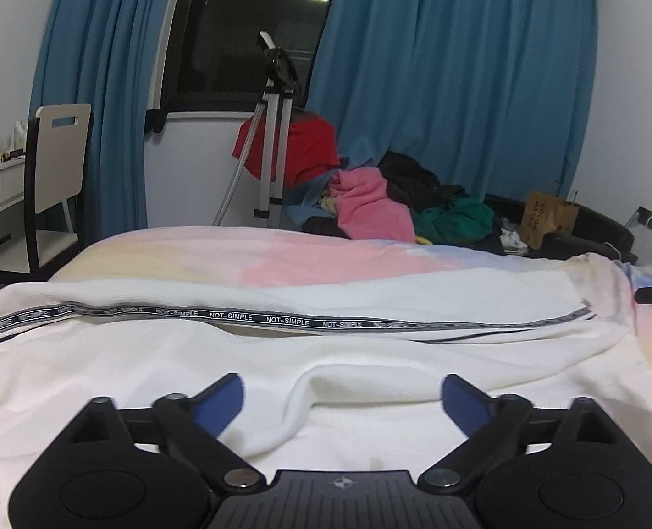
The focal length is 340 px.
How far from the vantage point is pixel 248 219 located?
71.13 inches

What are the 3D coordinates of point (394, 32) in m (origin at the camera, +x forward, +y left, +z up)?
(1.474, -0.337, 1.235)

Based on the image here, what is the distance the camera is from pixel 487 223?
1343 mm

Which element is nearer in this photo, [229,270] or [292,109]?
[229,270]

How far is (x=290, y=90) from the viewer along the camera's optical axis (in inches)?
47.28

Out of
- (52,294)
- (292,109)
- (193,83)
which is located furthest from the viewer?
(193,83)

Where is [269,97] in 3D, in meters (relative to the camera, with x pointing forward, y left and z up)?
(1.069, 0.197, 0.579)

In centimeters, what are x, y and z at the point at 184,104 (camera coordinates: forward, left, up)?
(161.2, 77.4, 88.7)

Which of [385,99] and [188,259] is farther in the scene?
[385,99]

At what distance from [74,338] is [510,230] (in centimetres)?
187.0

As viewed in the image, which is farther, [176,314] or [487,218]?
[487,218]

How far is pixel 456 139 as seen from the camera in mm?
1758

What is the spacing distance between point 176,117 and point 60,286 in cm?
157.2

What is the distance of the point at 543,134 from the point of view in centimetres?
172.8

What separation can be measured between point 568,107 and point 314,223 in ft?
6.064

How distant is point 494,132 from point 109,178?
2.129 m

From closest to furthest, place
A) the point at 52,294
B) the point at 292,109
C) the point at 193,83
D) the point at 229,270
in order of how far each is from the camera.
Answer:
the point at 52,294, the point at 229,270, the point at 292,109, the point at 193,83

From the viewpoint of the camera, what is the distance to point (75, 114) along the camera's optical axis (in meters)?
0.950

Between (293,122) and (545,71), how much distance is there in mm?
1616

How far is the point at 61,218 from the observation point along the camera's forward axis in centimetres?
145.3

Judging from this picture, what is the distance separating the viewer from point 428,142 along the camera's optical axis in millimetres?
1750

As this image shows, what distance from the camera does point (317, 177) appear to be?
157.9 cm

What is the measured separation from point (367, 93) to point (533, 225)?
1.154 meters
